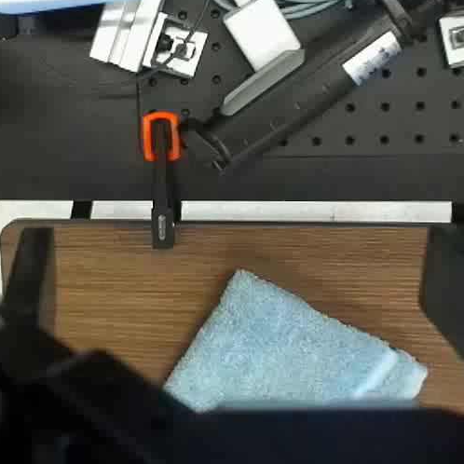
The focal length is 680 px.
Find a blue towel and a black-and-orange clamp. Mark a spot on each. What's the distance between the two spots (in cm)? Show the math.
Blue towel: at (275, 354), depth ≈ 57.5 cm
Black-and-orange clamp: at (159, 123), depth ≈ 55.2 cm
Difference across the image ≈ 21.6 cm
Depth difference = 57.5 − 55.2 = 2.3 cm
Total distance = √(difference across the image² + depth difference²) = √(21.6² + 2.3²) = 21.7 cm
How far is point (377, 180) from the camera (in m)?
0.55
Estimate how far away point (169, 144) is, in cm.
55.5
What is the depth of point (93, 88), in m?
0.57
